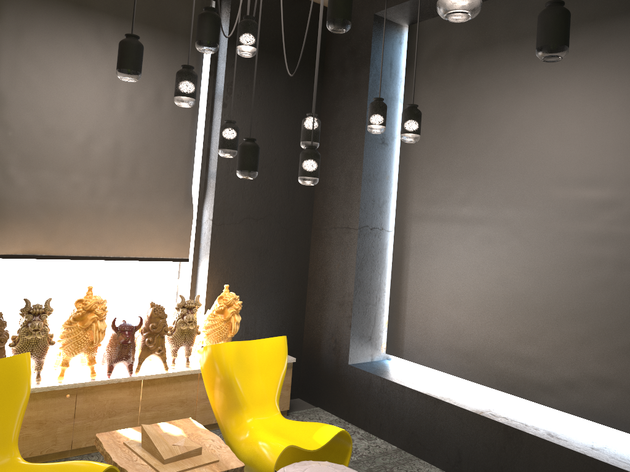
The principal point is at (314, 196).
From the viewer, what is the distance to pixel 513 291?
4122 mm

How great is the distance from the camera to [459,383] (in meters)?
4.52

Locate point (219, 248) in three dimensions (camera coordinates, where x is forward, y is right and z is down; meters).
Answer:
(4.81, -0.85, 0.46)

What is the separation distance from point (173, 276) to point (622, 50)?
406cm

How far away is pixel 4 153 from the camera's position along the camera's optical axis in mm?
3964

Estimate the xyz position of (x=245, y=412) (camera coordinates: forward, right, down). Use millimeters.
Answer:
(3625, -461, 1441)

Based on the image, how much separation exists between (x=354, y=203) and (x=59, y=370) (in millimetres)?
2721

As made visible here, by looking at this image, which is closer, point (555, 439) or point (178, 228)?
point (555, 439)

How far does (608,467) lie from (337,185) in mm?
3042

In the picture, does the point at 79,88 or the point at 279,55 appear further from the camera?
the point at 279,55

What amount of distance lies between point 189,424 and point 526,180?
118 inches

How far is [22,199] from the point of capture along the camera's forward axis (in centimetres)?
403

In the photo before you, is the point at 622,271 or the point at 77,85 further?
the point at 77,85

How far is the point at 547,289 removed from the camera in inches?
154

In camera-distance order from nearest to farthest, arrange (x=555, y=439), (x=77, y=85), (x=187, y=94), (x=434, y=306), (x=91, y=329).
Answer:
(x=187, y=94) → (x=555, y=439) → (x=91, y=329) → (x=77, y=85) → (x=434, y=306)

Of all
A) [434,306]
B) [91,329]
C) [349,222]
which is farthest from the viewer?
[349,222]

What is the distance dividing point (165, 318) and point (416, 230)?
2.29 meters

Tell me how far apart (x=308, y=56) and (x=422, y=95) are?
1.21 meters

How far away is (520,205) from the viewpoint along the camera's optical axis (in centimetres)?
414

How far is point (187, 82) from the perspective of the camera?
306 centimetres

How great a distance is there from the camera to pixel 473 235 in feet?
14.6

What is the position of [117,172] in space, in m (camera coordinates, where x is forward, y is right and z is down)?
(4.48, -1.63, -0.20)

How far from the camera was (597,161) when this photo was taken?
12.2ft
